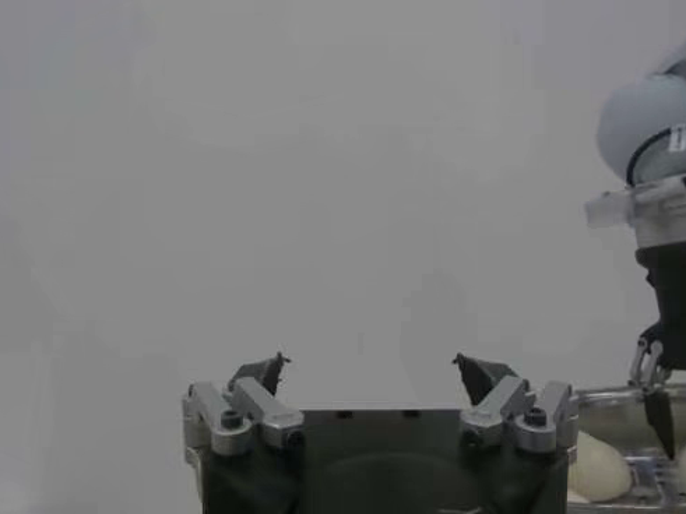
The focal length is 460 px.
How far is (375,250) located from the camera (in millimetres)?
714

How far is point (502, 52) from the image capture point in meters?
0.752

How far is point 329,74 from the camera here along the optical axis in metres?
0.736

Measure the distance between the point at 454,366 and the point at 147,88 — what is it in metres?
0.641

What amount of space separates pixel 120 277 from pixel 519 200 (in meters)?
0.630

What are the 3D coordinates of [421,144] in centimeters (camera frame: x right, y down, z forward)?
(12.4, -17.7, 73.2)

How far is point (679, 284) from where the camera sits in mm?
395

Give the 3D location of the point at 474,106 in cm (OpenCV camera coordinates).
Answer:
(21.1, -24.0, 74.2)

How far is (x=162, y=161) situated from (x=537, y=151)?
0.592 m

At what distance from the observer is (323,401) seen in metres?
0.693

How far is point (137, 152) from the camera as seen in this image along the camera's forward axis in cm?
71.2

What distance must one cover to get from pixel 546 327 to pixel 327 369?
345 millimetres

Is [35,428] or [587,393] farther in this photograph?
[35,428]

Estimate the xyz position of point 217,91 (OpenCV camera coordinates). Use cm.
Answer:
(-19.7, -25.8, 72.4)

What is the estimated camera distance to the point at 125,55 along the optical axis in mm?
721

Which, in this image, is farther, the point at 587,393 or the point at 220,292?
the point at 220,292

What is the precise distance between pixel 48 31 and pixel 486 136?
0.708m

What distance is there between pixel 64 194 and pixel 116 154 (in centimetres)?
10.0

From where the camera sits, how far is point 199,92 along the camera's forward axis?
723 mm

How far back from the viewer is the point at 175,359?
693mm

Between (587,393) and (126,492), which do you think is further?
(126,492)
